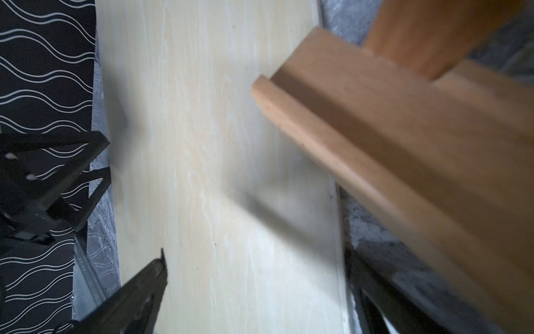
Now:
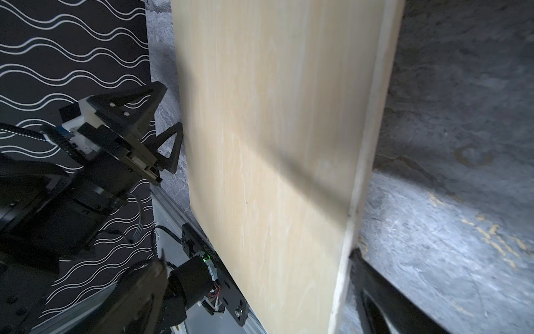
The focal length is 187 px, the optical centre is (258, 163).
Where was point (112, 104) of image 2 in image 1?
moved
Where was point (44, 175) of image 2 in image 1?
moved
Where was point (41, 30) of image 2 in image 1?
out of view
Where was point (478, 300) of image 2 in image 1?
out of view
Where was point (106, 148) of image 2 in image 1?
moved
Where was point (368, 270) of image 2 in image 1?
on the gripper
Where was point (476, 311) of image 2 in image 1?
out of view
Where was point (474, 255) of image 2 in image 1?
out of view
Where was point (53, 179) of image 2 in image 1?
moved
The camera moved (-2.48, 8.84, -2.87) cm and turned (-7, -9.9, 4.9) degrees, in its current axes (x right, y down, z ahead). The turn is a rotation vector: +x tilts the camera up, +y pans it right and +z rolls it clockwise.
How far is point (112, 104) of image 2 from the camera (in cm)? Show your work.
Match in image 1: it moved, so can't triangulate
Depth by eye ≈ 21.4 cm
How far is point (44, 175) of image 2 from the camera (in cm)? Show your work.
Match in image 1: it moved, so can't triangulate
Depth by eye ≈ 19.2 cm
